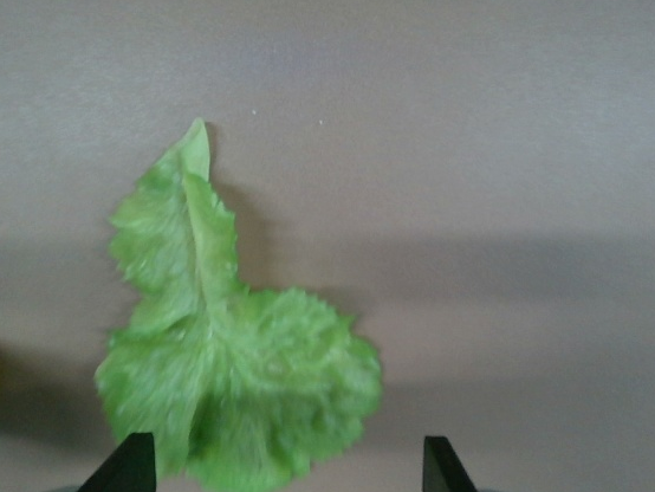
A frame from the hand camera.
Is the lettuce leaf near <253, 384> to the gripper's left or to its right? left
Up or down from the gripper's aim in the wrist cam: how far to the lettuce leaf near <253, 384>? Answer in cm. up 0.7
How far ahead of the fingertips, along the approach axis, is the lettuce leaf near <253, 384>? Answer in cm. 4.5
